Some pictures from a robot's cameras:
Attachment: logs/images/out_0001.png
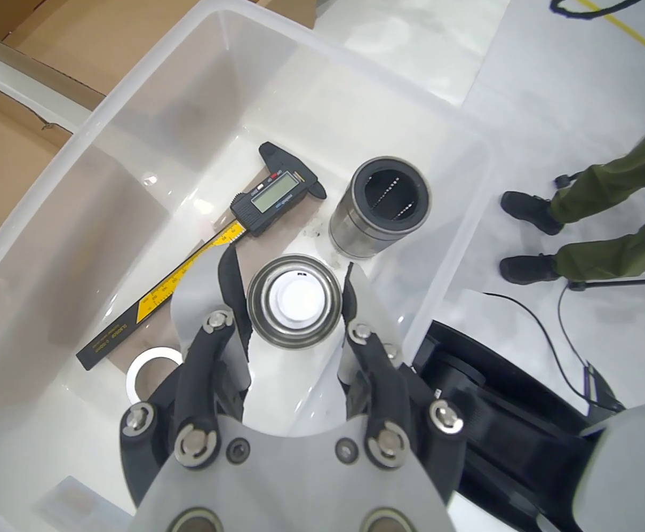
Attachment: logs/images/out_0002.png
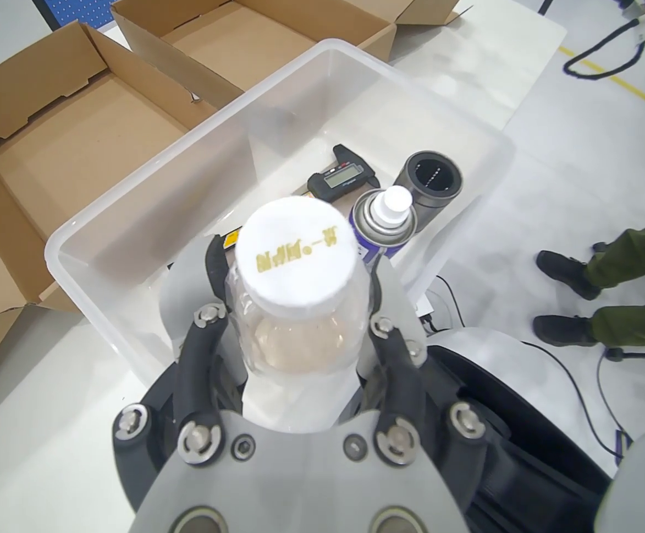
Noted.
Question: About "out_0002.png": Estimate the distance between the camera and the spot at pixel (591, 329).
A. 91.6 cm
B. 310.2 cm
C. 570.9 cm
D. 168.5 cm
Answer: A.

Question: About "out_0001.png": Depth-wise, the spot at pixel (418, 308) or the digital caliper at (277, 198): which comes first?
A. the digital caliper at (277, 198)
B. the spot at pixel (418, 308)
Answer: B.

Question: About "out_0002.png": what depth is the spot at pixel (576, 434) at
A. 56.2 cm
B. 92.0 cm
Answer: A.

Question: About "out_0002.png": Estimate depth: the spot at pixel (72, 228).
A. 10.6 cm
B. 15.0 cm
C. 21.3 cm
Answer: B.

